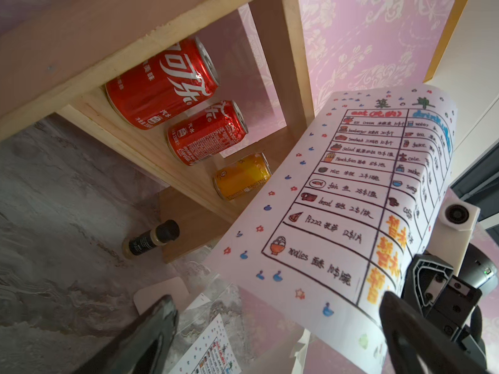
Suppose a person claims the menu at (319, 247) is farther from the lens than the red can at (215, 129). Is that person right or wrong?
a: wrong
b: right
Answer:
a
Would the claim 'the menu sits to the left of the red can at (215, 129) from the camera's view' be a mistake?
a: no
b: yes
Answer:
b
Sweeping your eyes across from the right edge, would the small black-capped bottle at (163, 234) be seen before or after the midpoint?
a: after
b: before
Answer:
a
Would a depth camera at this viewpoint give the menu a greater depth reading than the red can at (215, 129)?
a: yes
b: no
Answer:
b
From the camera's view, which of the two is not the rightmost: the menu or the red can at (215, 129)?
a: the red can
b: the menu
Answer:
a
